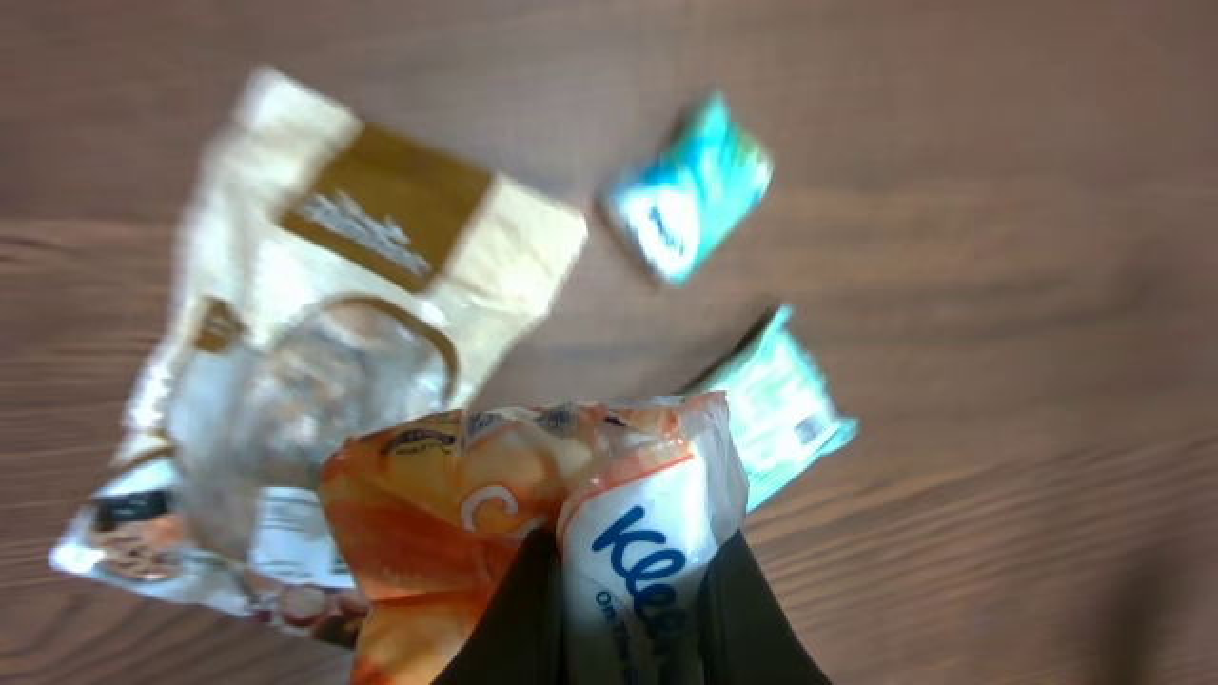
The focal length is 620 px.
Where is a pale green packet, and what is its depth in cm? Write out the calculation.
Location: (788, 425)
Endpoints: (737, 350), (804, 469)
Span in the image = sqrt((804 - 737)^2 + (469 - 350)^2) = 137 px
Physical span ≈ 6.9 cm
Depth = focal length * physical span / span in the image = 620 * 6.9 / 137 = 31.2 cm
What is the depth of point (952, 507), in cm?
36.2
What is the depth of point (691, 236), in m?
0.28
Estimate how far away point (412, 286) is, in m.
0.26
